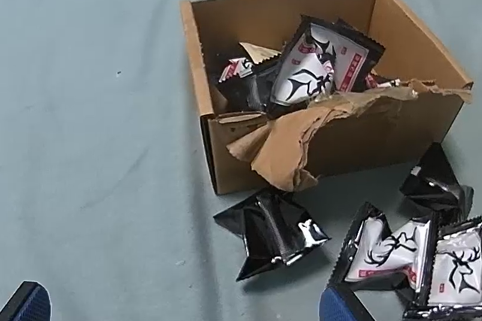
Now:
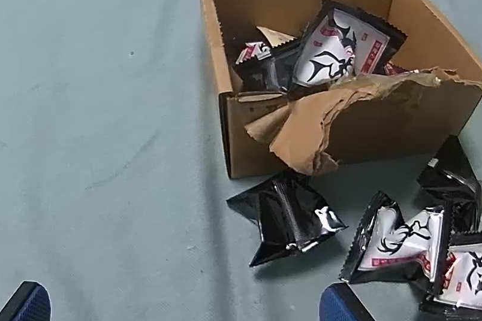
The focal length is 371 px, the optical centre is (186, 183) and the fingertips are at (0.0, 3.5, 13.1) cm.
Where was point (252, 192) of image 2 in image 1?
[237, 208]
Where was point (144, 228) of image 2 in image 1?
[135, 243]
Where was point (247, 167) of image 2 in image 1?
[233, 183]
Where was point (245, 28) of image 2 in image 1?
[227, 45]
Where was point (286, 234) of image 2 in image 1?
[271, 248]
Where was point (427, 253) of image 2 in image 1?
[413, 264]
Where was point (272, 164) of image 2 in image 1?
[256, 180]
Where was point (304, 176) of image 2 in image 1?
[286, 192]
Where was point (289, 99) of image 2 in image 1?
[269, 118]
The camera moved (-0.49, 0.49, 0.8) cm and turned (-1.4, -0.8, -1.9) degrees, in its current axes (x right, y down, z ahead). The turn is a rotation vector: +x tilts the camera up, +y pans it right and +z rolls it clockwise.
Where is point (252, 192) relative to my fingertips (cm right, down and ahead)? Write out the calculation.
In image 1: (237, 208)
Lens distortion: too large to triangulate
Depth ≈ 20.9 cm
Right of the camera = (x - centre x) * depth / focal length = (252 - 186) * 20.9 / 371 = 3.7 cm
Down from the camera = (y - centre y) * depth / focal length = (192 - 183) * 20.9 / 371 = 0.5 cm
From the fingertips = (right, down, depth) - fingertips = (3.7, 0.5, 20.9) - (0.0, 3.5, 13.1) = (3.7, -3.0, 7.8) cm
Would the fingertips close on that exact spot? no
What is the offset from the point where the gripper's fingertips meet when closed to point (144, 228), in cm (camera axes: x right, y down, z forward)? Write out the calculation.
In image 1: (135, 243)
Lens distortion: small
With the camera's turn undone = (135, 243) rotated by (1.4, 0.8, 1.9) degrees = (139, 232)
Disparity in x = 139 - 144 = -5 px, too small to triangulate
Depth ≈ 22.5 cm
Right of the camera = (x - centre x) * depth / focal length = (144 - 186) * 22.5 / 371 = -2.5 cm
Down from the camera = (y - centre y) * depth / focal length = (228 - 183) * 22.5 / 371 = 2.7 cm
From the fingertips = (right, down, depth) - fingertips = (-2.5, 2.7, 22.5) - (0.0, 3.5, 13.1) = (-2.5, -0.8, 9.4) cm
Would the fingertips close on that exact spot? no
